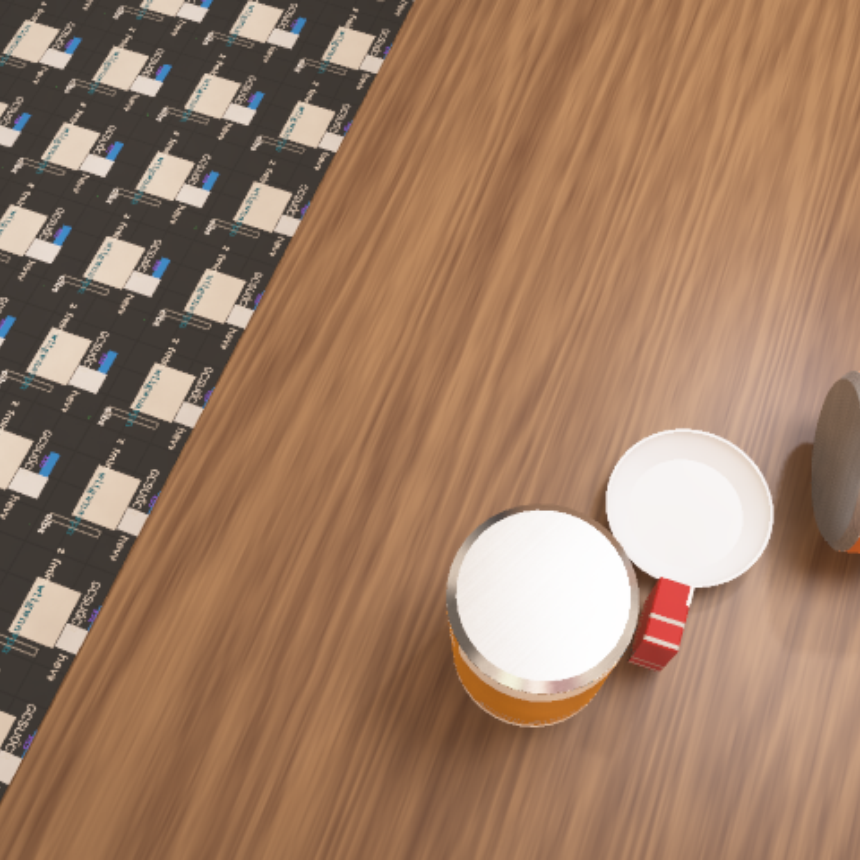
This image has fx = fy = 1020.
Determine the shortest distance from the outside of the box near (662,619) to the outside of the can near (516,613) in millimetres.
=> 9 mm
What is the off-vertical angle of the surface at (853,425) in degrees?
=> 0°
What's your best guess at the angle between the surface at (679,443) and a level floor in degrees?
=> 46°
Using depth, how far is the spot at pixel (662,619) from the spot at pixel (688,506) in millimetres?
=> 86 mm
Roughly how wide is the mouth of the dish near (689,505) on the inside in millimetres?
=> 79 mm
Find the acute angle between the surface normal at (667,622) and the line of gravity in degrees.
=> 0°
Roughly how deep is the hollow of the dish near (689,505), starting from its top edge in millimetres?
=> 11 mm
